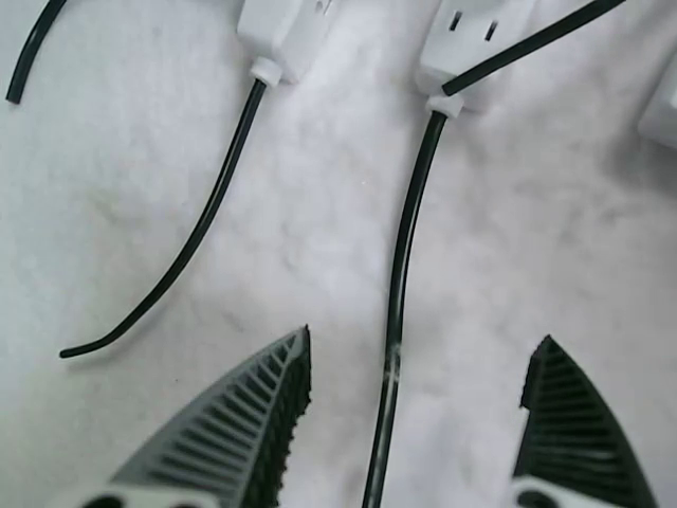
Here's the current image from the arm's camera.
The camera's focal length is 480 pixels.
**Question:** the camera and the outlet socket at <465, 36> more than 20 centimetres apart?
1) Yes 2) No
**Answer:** 2

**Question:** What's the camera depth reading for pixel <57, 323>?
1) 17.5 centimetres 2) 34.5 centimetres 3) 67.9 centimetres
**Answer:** 1

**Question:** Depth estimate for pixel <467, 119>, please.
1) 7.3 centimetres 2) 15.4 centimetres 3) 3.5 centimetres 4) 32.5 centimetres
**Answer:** 2

